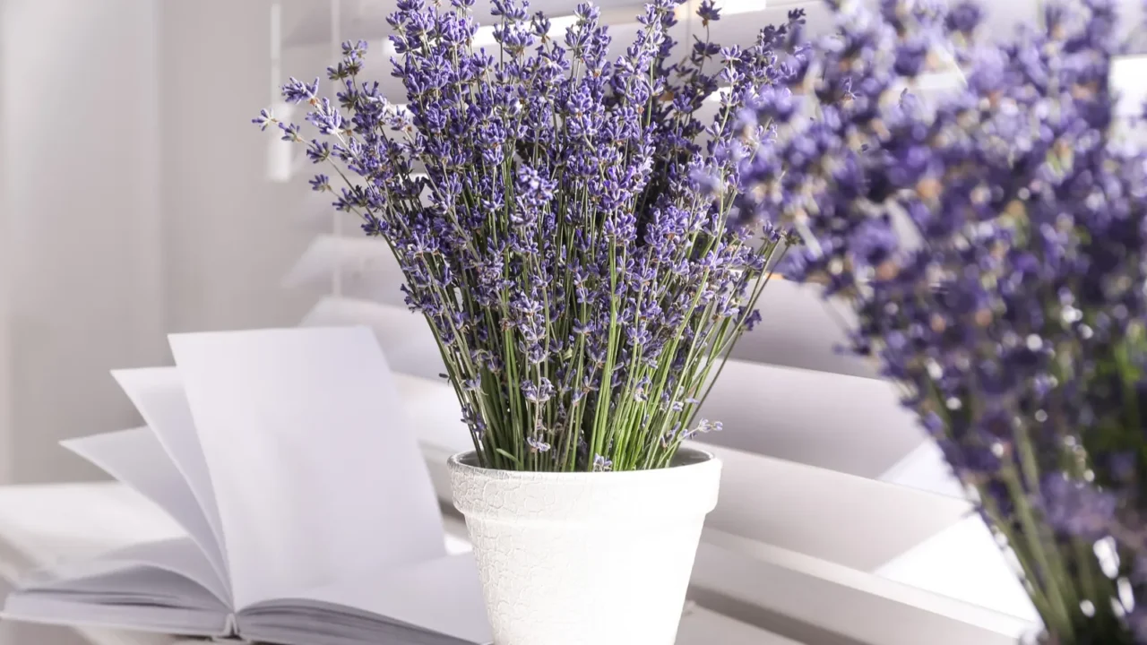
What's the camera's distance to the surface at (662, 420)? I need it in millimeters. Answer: 723 millimeters, roughly.
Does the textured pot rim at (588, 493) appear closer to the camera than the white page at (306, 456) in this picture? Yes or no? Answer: yes
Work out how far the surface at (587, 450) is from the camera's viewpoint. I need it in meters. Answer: That's 0.712 meters.
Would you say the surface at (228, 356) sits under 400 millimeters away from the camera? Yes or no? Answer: no
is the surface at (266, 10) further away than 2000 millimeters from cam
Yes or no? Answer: no
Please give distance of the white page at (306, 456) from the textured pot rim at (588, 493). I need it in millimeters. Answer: Roughly 271 millimeters.
